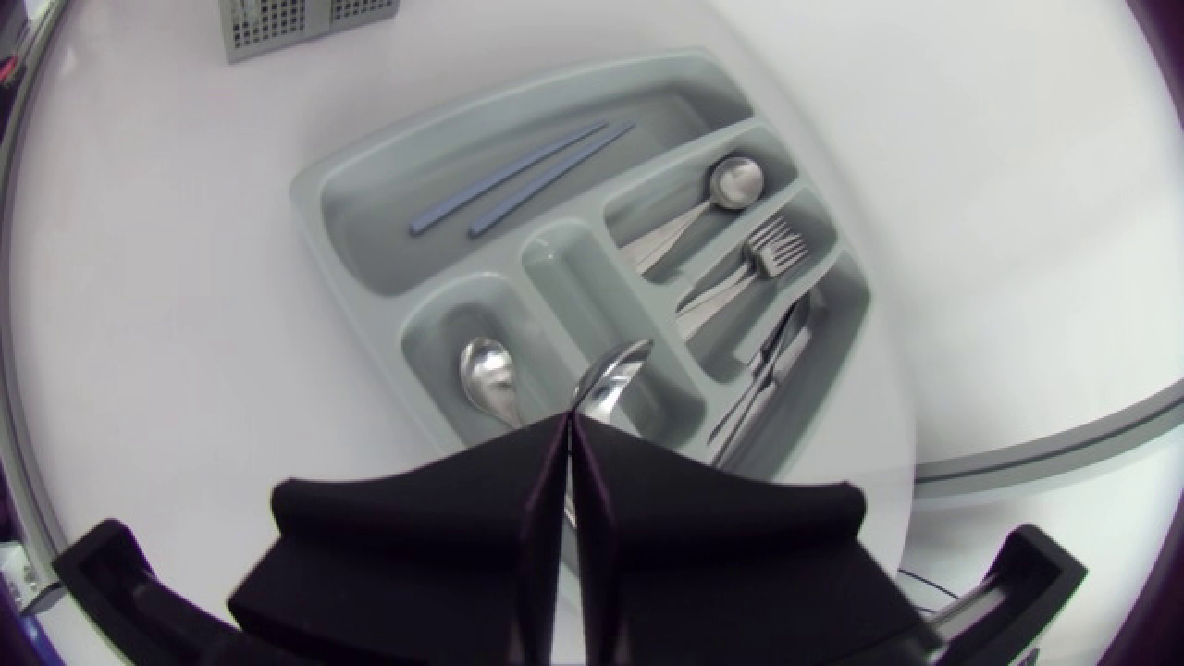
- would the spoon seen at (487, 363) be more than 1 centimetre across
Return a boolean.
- True
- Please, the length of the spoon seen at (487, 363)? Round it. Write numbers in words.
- Four centimetres.
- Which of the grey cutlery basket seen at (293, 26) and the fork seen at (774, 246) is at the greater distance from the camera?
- The fork.
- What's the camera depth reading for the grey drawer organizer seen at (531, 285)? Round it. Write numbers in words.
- Nineteen centimetres.
